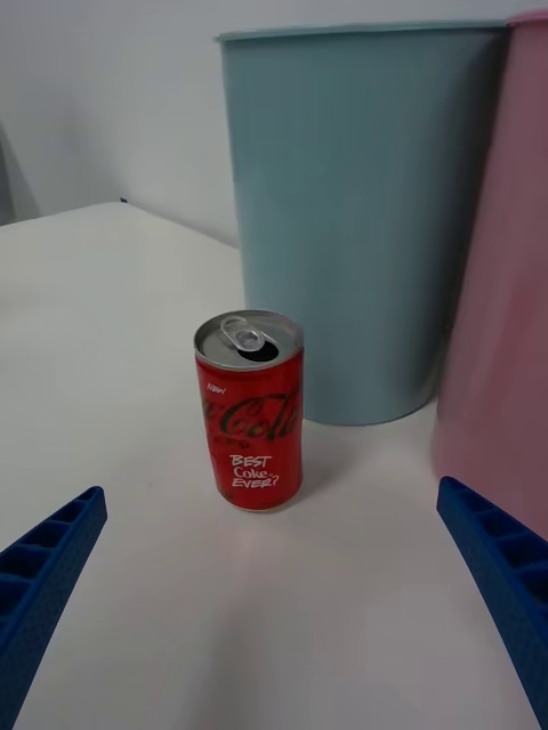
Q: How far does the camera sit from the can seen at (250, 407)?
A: 8.1 in.
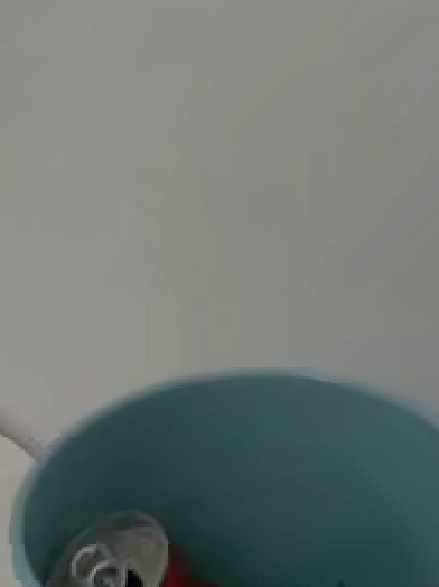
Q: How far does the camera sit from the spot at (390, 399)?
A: 13.9 in.
